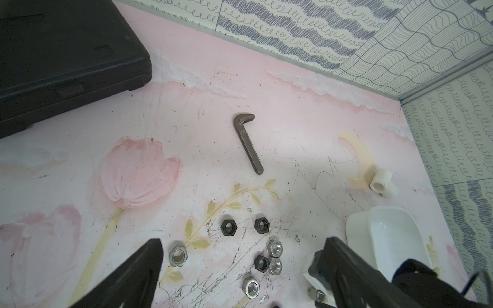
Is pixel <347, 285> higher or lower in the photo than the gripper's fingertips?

lower

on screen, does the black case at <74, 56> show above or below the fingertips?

above

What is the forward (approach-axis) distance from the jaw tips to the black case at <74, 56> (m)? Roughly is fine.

about 0.22 m

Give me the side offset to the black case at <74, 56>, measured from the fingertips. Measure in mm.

left by 251 mm

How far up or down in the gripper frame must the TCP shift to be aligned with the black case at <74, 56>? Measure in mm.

up by 90 mm

